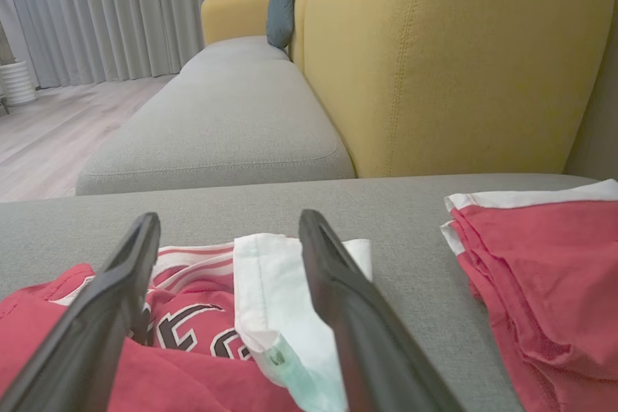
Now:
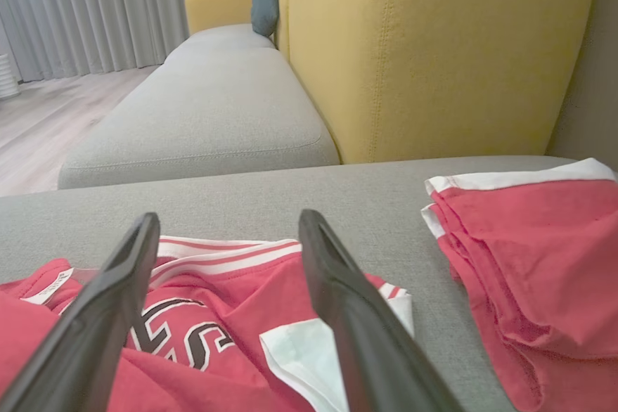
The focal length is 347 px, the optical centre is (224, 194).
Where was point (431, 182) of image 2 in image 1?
[451, 199]
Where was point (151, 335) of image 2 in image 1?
[178, 341]
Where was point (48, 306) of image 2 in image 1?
hidden
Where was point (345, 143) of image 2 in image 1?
[361, 156]
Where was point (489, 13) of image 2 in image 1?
[508, 32]
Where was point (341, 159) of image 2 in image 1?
[356, 173]
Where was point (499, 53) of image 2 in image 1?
[518, 72]
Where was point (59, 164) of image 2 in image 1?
[74, 169]
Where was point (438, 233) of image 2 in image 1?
[458, 249]
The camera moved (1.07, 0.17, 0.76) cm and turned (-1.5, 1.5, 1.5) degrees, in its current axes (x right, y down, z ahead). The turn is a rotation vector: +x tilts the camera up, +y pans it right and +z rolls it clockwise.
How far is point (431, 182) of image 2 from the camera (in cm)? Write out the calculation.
Same point in image 1: (451, 199)
Lens distortion: small
Corrected for the turn = (451, 199) rotated by (1.5, -1.5, -1.5) degrees = (438, 184)
Shift in x = 438 - 431 = 7 px, too small to triangulate
Depth by eye ~ 27.7 cm
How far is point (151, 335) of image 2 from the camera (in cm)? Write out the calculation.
Same point in image 1: (178, 341)
Lens distortion: small
Corrected for the turn = (178, 341) rotated by (1.5, -1.5, -1.5) degrees = (173, 332)
Shift in x = 173 - 151 = 22 px
Pixels from centre = 173 - 224 = -51 px
Depth = (focal length * move right - pixels from centre * move ahead) / shift = (347 * 1.07 - (-51) * 0.76) / 22 = (371.29 - (-38.76)) / 22 = 410.05 / 22 = 18.6 cm
